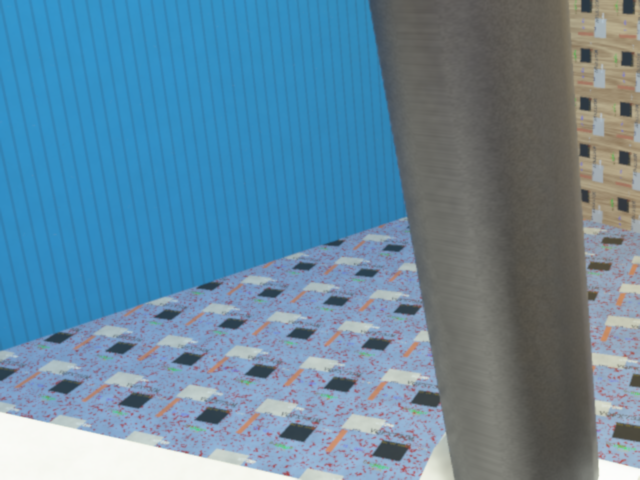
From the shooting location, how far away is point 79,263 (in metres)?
3.077

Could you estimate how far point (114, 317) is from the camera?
3.167 metres

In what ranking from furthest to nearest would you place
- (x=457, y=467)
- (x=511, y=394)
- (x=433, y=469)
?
1. (x=433, y=469)
2. (x=457, y=467)
3. (x=511, y=394)

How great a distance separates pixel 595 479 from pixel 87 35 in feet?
9.133

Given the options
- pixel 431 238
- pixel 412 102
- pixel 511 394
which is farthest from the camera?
pixel 511 394

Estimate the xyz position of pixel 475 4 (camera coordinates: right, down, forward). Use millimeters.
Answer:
(45, -68, 260)

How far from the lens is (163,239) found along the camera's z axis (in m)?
3.245

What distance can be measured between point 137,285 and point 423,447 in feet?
4.563

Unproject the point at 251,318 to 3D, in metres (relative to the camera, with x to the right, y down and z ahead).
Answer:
(-0.233, 0.267, 3.057)

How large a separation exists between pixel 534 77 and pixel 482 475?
0.564ft

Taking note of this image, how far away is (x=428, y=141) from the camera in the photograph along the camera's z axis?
0.291 metres

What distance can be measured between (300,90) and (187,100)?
1.584ft

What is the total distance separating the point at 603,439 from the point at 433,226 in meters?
2.064

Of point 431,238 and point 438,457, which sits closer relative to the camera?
point 431,238

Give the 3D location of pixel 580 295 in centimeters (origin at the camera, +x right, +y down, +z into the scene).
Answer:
(9.5, 2.0, 32.8)

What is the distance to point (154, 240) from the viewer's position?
3225 mm

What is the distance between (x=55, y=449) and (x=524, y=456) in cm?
45.3

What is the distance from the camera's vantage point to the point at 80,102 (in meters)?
2.950

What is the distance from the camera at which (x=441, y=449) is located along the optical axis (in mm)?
421

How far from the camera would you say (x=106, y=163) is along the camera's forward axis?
3.051 m

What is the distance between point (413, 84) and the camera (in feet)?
0.926

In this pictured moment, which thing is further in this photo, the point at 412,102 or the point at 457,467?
the point at 457,467
